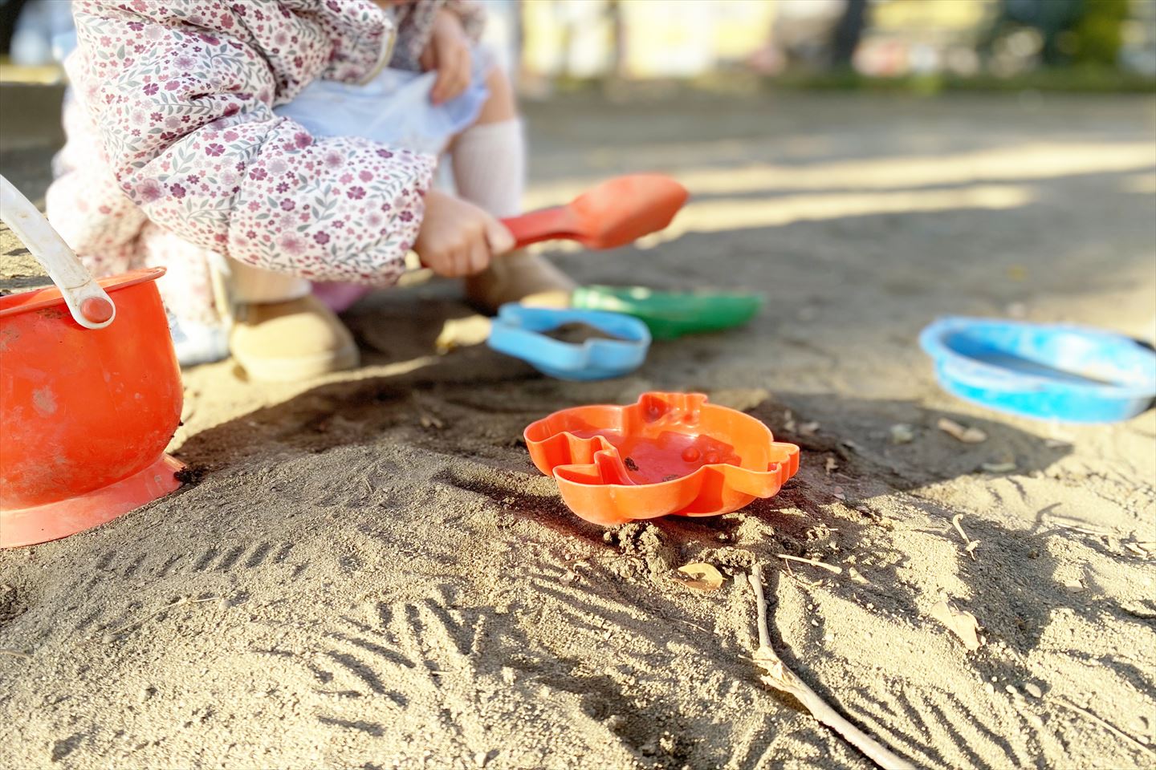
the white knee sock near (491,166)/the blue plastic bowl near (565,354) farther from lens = white knee sock
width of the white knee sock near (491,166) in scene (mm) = 66
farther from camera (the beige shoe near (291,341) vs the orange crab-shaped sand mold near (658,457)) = beige shoe
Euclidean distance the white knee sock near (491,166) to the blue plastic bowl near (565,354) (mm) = 200
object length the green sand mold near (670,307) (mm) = 128
